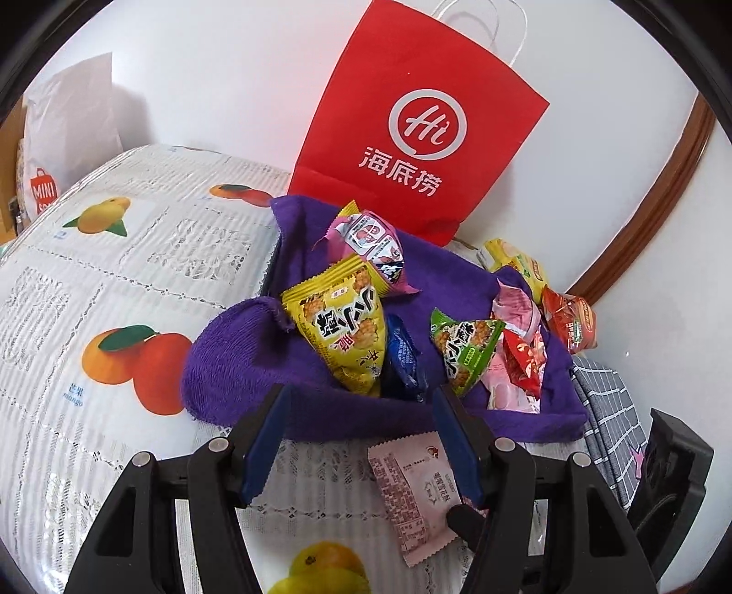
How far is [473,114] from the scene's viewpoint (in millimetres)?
221

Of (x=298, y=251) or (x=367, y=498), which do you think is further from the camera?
(x=298, y=251)

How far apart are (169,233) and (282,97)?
10.22 inches

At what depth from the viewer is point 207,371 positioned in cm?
11.8

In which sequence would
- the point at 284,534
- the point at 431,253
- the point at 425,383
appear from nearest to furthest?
the point at 284,534 < the point at 425,383 < the point at 431,253

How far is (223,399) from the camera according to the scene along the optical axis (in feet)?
0.400

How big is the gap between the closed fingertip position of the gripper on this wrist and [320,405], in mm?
21

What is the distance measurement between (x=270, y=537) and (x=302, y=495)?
3.0 cm

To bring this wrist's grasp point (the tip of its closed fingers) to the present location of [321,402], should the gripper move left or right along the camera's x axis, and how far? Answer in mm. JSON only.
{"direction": "left", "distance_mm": 19}

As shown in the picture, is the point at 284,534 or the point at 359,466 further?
the point at 359,466

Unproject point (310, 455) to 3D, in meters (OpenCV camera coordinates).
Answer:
(-0.028, 0.076, 0.141)

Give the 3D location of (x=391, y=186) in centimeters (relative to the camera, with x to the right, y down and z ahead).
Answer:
(3.5, -15.1, 29.7)

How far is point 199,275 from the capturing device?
0.185 m

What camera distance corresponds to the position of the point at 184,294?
0.168 metres

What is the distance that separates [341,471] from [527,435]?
0.549 ft

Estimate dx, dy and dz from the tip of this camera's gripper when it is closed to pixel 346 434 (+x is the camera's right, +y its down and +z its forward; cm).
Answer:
(-0.8, 3.0, 1.6)

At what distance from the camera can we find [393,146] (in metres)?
0.259

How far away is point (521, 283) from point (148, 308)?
424mm

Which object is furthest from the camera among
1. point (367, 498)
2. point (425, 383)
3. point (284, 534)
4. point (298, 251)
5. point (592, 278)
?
point (592, 278)

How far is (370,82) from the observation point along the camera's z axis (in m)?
0.202

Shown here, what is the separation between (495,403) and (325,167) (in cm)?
29.4

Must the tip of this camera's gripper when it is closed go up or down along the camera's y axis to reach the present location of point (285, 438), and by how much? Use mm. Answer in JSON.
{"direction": "down", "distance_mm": 31}

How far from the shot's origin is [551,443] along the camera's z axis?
0.740 ft

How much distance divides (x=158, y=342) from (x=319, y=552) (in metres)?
0.149

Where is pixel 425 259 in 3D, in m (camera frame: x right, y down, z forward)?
(0.072, -0.067, 0.308)

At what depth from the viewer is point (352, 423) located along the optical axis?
0.141m

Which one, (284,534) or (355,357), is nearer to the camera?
(284,534)
